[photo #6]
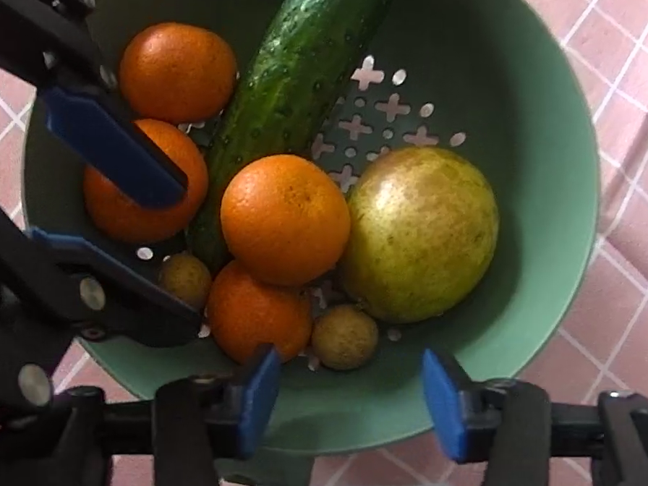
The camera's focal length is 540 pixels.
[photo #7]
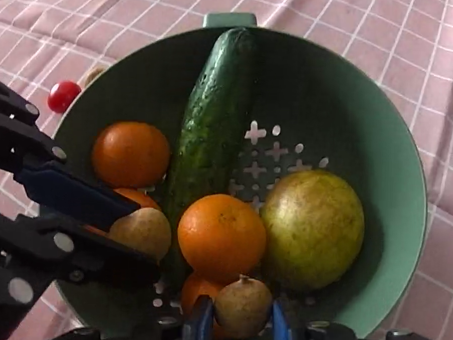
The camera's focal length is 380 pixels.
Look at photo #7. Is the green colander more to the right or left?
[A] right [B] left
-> A
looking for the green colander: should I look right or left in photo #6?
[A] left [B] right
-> B
